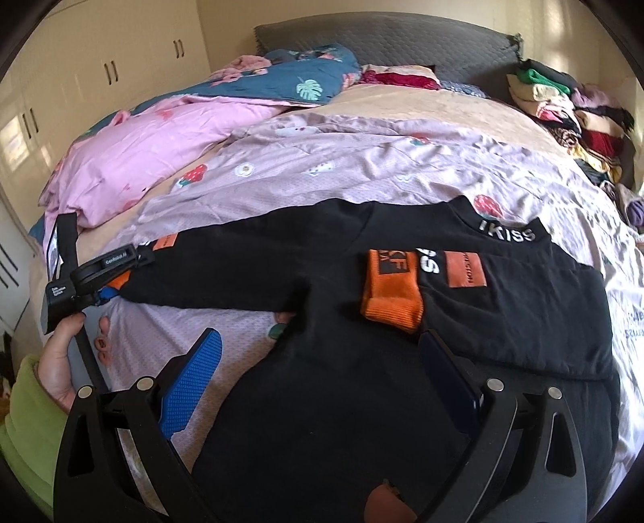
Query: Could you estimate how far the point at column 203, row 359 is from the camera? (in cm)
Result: 9.1 cm
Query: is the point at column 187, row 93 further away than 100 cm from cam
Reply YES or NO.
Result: NO
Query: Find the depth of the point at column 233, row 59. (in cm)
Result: 175.9 cm
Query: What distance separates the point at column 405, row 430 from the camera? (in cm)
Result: 13.8 cm
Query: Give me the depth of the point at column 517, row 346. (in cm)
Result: 16.4 cm
